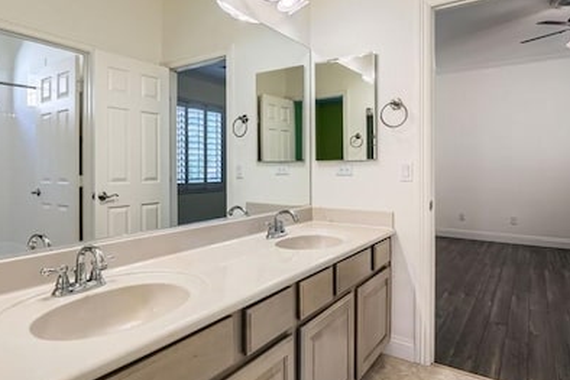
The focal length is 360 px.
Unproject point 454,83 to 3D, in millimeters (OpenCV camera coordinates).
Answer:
(2454, -1576, 5323)

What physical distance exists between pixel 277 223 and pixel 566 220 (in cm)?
460

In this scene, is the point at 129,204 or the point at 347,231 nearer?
the point at 129,204

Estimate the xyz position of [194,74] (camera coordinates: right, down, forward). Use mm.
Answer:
(-431, -551, 1668)

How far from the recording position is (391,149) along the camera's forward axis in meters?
2.15

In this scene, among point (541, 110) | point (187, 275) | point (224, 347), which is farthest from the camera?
point (541, 110)

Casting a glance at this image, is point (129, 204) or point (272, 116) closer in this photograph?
point (129, 204)

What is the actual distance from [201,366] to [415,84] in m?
1.78

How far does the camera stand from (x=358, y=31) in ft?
7.29

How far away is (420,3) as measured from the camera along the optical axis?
2022 millimetres

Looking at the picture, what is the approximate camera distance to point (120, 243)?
1309 millimetres

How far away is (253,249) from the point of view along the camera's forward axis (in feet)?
5.37

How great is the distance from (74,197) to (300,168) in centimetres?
141

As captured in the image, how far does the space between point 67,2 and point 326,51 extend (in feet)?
5.13

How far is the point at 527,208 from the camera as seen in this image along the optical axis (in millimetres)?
5025

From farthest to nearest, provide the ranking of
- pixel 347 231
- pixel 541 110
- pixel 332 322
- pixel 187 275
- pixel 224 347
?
pixel 541 110, pixel 347 231, pixel 332 322, pixel 187 275, pixel 224 347

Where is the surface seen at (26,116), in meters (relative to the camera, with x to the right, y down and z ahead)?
(-0.82, -0.24, 1.10)

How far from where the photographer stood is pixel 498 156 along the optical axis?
5129 mm

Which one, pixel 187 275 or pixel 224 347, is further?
pixel 187 275

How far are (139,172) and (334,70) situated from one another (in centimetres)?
143

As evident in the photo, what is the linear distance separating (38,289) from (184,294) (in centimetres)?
42

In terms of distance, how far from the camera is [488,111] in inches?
202

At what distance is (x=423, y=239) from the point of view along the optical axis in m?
2.09
